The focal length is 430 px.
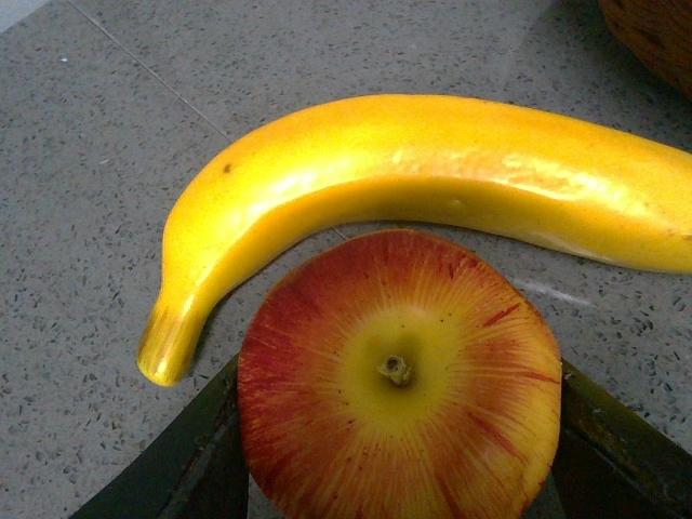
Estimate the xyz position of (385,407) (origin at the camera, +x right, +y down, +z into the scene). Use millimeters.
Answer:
(7, 24, 74)

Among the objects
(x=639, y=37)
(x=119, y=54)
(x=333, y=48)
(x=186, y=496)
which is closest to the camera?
(x=186, y=496)

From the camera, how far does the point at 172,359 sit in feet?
0.44

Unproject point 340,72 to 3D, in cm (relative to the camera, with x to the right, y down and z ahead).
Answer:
(-0.2, -8.8, 19.6)

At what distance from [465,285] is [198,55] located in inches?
7.77

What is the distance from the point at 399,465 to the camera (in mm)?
69

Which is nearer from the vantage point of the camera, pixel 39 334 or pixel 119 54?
pixel 39 334

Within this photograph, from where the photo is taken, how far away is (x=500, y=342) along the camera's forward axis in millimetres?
75

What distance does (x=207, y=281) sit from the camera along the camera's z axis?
13.8 cm

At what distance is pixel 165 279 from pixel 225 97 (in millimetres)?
102

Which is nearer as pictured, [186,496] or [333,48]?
[186,496]

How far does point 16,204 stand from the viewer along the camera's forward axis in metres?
0.19

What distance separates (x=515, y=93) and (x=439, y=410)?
153mm

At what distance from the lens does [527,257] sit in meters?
0.15

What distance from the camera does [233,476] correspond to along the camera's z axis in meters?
0.08

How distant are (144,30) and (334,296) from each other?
8.84 inches

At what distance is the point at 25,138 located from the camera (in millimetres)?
206

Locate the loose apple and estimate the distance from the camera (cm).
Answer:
[398,380], 7.6 cm
